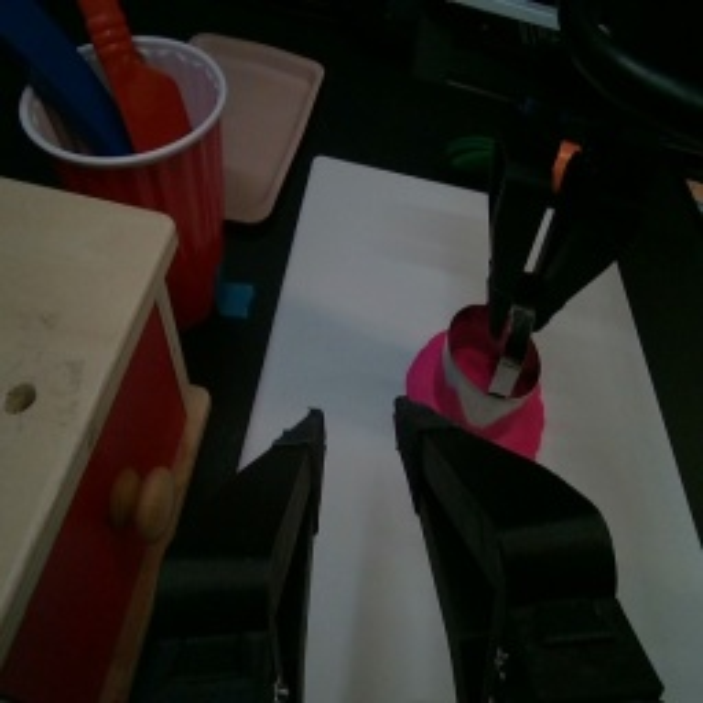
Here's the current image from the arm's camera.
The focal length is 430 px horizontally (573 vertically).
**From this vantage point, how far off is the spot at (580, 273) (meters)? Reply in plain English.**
In camera coordinates, the spot at (580, 273) has a depth of 0.178m.

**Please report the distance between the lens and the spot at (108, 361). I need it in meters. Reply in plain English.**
The depth at the spot at (108, 361) is 0.140m.

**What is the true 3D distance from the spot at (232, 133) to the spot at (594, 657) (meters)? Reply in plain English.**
distance from the spot at (232, 133) to the spot at (594, 657) is roughly 0.385m

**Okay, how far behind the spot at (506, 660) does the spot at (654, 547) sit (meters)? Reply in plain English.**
Behind the spot at (506, 660), at a greater camera distance, sits the spot at (654, 547), by 0.161m.

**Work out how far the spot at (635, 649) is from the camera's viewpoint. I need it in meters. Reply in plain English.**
The range from the camera to the spot at (635, 649) is 0.066m.

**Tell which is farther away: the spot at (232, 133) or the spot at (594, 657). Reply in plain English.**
Measured from the camera, the farther of the spot at (232, 133) and the spot at (594, 657) is the spot at (232, 133).

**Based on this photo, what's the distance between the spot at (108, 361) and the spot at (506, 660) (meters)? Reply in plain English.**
The distance separating the spot at (108, 361) and the spot at (506, 660) is roughly 0.131m.

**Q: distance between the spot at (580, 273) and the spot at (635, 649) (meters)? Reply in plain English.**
The distance from the spot at (580, 273) to the spot at (635, 649) is 0.136m.

